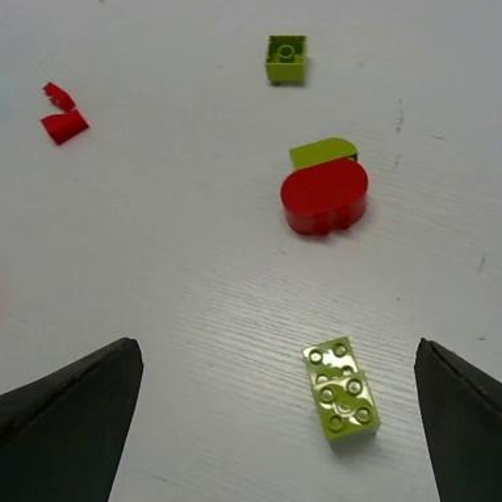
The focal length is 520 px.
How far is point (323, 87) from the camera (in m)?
0.434
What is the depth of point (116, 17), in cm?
48.5
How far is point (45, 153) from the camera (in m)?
0.438
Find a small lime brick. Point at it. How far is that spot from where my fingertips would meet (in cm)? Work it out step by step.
Where the fingertips would meet: at (276, 353), depth ≈ 14.9 cm
Small lime brick: at (287, 57), depth ≈ 42.1 cm
Forward = object depth - fingertip depth = 42.1 - 14.9 = 27.2 cm
Right of the fingertips ≈ -0.3 cm
Down from the fingertips ≈ -21.2 cm
Straight-line distance = √(forward² + right² + down²) = √(27.2² + (-0.3)² + (-21.2)²) = 34.5 cm
